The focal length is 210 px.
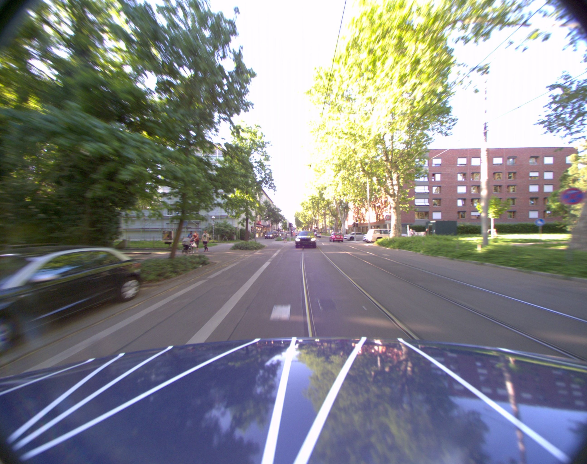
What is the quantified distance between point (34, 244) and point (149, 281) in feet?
24.2

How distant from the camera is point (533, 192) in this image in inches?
1902

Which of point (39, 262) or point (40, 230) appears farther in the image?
point (40, 230)

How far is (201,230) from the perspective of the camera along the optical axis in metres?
35.4

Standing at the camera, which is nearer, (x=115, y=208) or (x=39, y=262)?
(x=39, y=262)

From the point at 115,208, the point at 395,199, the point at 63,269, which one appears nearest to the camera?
the point at 63,269

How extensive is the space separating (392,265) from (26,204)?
16.6 m

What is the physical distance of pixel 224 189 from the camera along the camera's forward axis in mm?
9769

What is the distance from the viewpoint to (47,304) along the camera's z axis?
3.39 m

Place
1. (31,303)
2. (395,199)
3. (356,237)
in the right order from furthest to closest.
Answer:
1. (356,237)
2. (395,199)
3. (31,303)

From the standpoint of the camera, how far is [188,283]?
24.5 feet

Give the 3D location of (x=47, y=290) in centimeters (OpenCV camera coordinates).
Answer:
(-397, 90, 331)

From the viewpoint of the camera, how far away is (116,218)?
11.6 metres

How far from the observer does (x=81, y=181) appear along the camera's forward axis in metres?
9.90

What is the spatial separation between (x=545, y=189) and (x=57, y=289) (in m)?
78.0

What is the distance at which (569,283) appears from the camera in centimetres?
647

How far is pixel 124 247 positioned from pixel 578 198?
27.9m

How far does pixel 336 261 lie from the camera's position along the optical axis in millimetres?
11276

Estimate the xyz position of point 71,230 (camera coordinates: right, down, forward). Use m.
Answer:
(-10.06, -0.15, 9.30)

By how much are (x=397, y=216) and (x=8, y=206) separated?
26820mm

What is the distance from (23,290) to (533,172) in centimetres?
7666

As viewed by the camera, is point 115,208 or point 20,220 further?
point 115,208

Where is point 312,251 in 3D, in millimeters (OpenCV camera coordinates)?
(1507, 1387, 17121)
